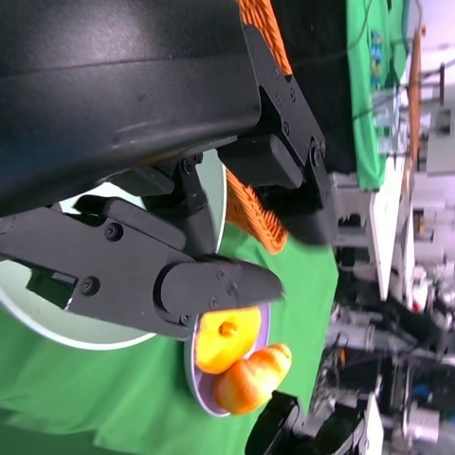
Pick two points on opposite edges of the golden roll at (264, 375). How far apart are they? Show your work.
True span: about 10.1 cm
Edges: (216, 400), (291, 362)
Span in pixels = sqrt((291 - 216)^2 + (400 - 362)^2) = 84 px
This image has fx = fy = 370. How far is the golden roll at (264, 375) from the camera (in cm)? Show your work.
Depth = focal length * true span / span in pixels = 370 * 10.1 / 84 = 44.5 cm
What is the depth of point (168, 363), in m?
0.406
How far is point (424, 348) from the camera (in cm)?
207.2
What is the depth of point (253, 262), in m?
0.571
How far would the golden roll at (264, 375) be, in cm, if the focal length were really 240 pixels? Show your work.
Depth = focal length * true span / span in pixels = 240 * 10.1 / 84 = 28.9 cm
